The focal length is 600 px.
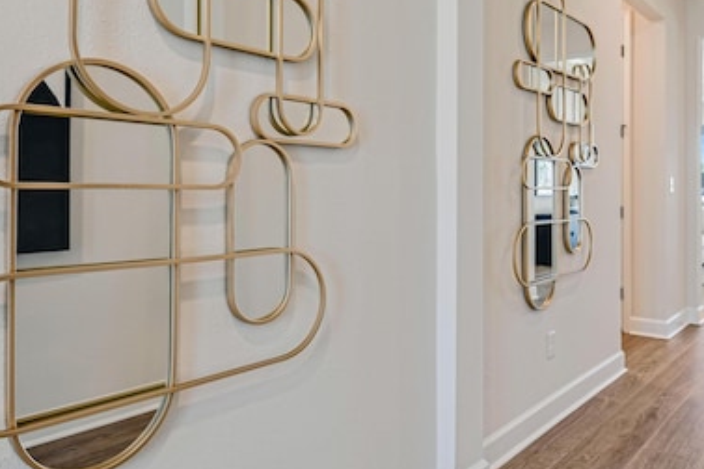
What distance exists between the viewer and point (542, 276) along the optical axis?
103 inches

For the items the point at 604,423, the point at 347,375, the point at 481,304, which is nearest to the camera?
the point at 347,375

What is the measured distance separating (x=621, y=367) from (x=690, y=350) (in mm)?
783

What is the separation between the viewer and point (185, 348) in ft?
4.42

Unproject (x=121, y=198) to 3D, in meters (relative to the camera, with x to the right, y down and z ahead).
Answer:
(-0.43, -0.07, 1.24)

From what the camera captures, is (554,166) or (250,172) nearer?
(250,172)

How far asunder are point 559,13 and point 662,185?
6.54ft

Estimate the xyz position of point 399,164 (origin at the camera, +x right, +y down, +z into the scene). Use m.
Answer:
(0.15, -0.21, 1.82)

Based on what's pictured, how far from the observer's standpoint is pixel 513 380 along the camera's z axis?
2449 millimetres

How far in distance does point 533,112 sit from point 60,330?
2.02m

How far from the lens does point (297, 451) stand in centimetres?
158

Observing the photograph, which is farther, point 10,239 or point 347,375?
point 347,375

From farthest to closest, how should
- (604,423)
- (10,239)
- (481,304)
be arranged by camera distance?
1. (604,423)
2. (481,304)
3. (10,239)

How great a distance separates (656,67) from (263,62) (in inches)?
143

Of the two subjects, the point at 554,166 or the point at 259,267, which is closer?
the point at 259,267

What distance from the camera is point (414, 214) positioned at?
1880 mm

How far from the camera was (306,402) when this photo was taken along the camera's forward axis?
62.7 inches

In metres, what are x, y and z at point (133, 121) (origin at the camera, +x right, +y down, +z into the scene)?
(-0.41, -0.22, 1.22)

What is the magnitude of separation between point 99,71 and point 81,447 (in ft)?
2.25

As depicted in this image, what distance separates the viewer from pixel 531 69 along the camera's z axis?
2.48m

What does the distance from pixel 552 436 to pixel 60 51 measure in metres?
2.34

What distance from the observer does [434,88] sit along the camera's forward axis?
1.93m

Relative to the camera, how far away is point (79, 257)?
1.20m
